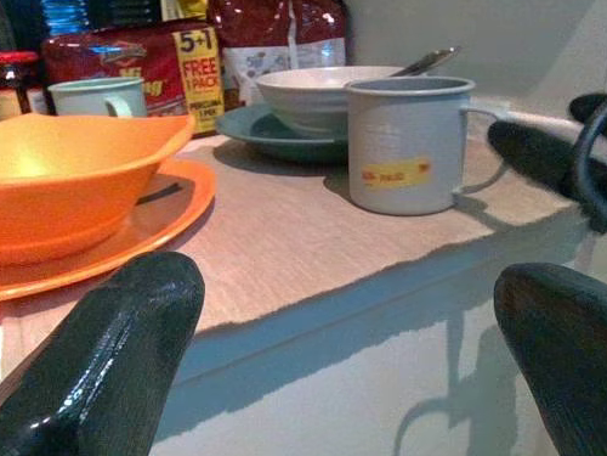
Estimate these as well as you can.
[request] From the viewpoint of this shot, is the point at 256,405 under 14 cm away?
[reply] No
[request] Please report the distance between the lens and the point at 129,311.
[reply] From the lens, the point at 129,311 is about 7.2 cm away.
[request] Need depth of the point at 580,388 from the camera.
[reply] The point at 580,388 appears at a camera distance of 7.4 cm.
